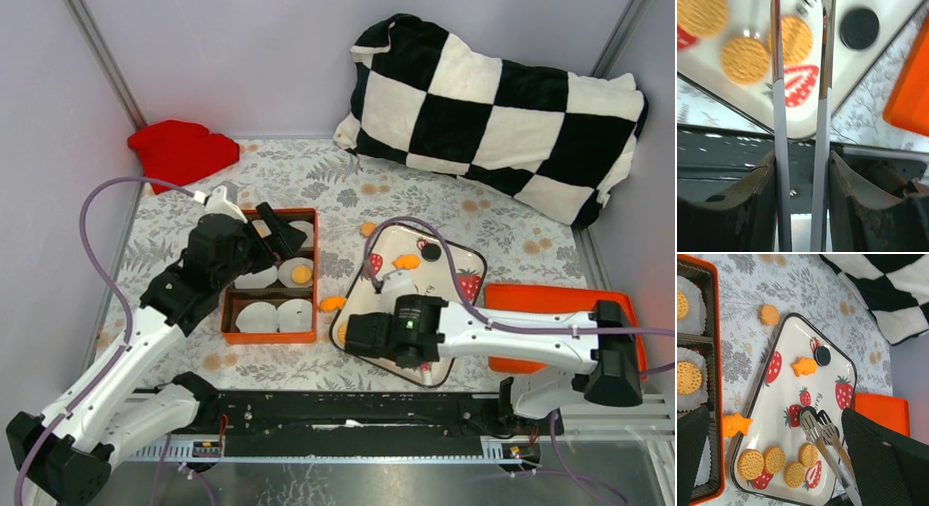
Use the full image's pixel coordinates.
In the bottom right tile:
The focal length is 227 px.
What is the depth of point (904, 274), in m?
0.49
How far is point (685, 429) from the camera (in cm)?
10.9
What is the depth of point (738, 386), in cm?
38.8
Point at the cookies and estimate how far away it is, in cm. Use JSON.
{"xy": [774, 460], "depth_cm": 40.4}
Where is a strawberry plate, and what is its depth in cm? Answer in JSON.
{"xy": [787, 385], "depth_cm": 45.3}
